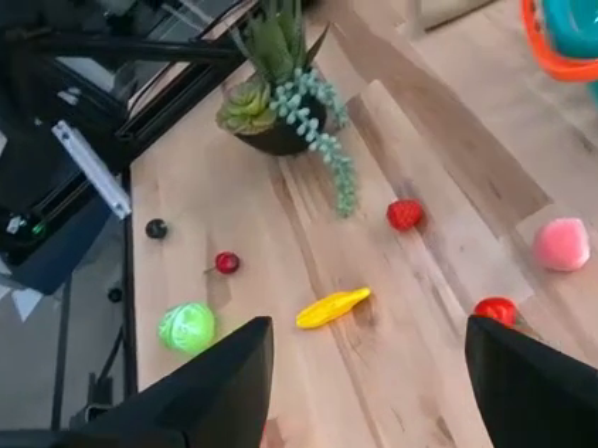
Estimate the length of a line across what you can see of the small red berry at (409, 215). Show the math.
Actual span ≈ 2.7 cm
Edges: (387, 215), (422, 215)
Apparent span = 422 - 387 = 35 px
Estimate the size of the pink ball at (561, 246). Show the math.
Actual span ≈ 3.1 cm
Edges: (561, 219), (561, 271)
Apparent span = 271 - 219 = 52 px
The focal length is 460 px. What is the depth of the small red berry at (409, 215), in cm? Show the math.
Distance from the camera = focal length * actual span / apparent span = 460 * 2.7 / 35 = 35.5 cm
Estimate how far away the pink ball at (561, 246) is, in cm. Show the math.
Distance from the camera = focal length * actual span / apparent span = 460 * 3.1 / 52 = 27.4 cm
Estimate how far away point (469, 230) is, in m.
0.328
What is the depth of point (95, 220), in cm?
148.3
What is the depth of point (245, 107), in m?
0.422
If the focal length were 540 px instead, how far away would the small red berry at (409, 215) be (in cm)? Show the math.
Distance from the camera = focal length * actual span / apparent span = 540 * 2.7 / 35 = 41.7 cm
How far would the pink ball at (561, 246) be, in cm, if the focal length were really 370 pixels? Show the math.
Distance from the camera = focal length * actual span / apparent span = 370 * 3.1 / 52 = 22.1 cm
